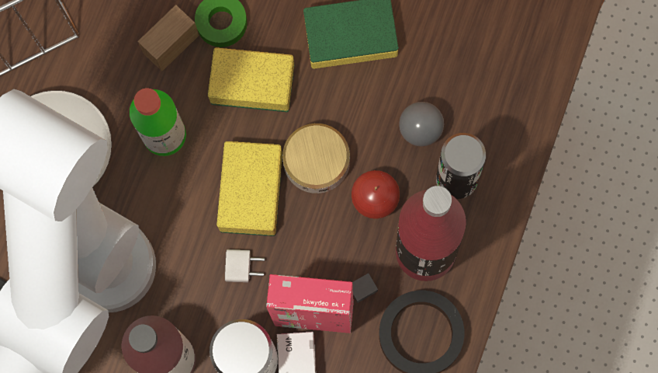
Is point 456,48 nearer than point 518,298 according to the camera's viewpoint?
Yes

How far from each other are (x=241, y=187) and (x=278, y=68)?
0.162m

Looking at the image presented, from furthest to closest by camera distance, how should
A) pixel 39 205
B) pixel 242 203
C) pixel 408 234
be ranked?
pixel 242 203, pixel 408 234, pixel 39 205

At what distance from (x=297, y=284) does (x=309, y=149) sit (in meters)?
0.233

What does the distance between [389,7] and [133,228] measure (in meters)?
0.470

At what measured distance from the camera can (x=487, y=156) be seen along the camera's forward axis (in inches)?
72.92

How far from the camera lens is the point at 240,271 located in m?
1.811

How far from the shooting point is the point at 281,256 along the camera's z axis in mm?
1830

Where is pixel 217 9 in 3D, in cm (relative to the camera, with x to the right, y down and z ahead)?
(-14.6, -23.1, 189.6)

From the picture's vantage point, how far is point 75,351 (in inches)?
58.93

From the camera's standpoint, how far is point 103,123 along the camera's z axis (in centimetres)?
183.6

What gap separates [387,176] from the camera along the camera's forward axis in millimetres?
1803

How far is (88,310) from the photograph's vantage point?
59.21 inches

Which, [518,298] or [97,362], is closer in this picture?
[97,362]

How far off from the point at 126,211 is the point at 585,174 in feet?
3.272

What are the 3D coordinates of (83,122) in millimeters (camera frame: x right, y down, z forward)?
(-316, -82, 1863)

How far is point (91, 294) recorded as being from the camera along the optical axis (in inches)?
70.43
